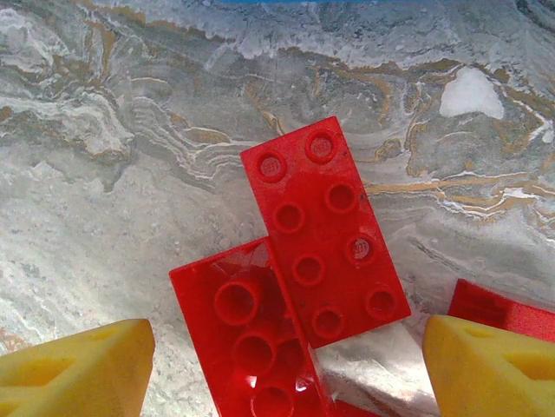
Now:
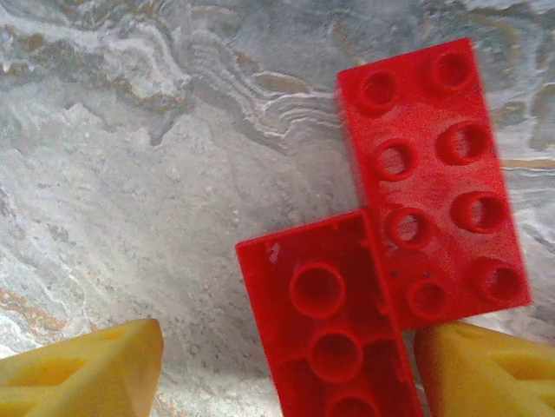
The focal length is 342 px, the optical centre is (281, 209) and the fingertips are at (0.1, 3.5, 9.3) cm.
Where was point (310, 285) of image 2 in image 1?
[231, 299]
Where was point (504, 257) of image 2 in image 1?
[383, 281]
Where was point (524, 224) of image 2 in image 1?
[408, 237]
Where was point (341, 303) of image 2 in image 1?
[255, 312]
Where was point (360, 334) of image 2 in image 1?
[273, 335]
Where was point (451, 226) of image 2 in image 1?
[338, 263]
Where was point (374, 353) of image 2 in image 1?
[287, 350]
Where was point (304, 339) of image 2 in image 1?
[230, 343]
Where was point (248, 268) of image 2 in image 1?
[180, 290]
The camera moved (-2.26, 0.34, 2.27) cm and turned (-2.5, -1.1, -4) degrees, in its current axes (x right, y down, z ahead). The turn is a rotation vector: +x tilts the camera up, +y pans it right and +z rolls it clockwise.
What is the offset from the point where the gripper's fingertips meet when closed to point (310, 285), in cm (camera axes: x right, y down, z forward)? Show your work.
Same point in image 1: (231, 299)
Lens distortion: small
Without the rotation = (231, 299) rotated by (2.5, 1.1, 4) degrees = (233, 280)
Disparity in x = 233 − 310 = -77 px
Pixels from centre = 233 − 281 = -48 px
Depth = (focal length × move right − pixels from centre × move ahead) / disparity = (342 × (-2.26) − (-48) × 2.27) / (-77) = (-772.92 − (-108.96)) / (-77) = -663.96 / (-77) = 8.6 cm
Right of the camera = (x − centre x) × depth / focal length = (310 − 281) × 8.6 / 342 = 0.7 cm
Down from the camera = (y − centre y) × depth / focal length = (285 − 209) × 8.6 / 342 = 1.9 cm
From the fingertips = (right, down, depth) − fingertips = (0.7, 1.9, 8.6) − (0.1, 3.5, 9.3) = (0.6, -1.6, -0.7) cm
Between the fingers? maybe
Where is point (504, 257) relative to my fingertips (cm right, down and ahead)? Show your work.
Same point in image 1: (383, 281)
Lens distortion: small
Without the rotation = (383, 281) rotated by (2.5, 1.1, 4) degrees = (385, 273)
Disparity in x = 385 − 504 = -119 px
Pixels from centre = 385 − 281 = 104 px
Depth = (focal length × move right − pixels from centre × move ahead) / disparity = (342 × (-2.26) − 104 × 2.27) / (-119) = (-772.92 − 236.08) / (-119) = -1009 / (-119) = 8.5 cm
Right of the camera = (x − centre x) × depth / focal length = (504 − 281) × 8.5 / 342 = 5.5 cm
Down from the camera = (y − centre y) × depth / focal length = (257 − 209) × 8.5 / 342 = 1.2 cm
From the fingertips = (right, down, depth) − fingertips = (5.5, 1.2, 8.5) − (0.1, 3.5, 9.3) = (5.4, -2.3, -0.8) cm
Between the fingers? no
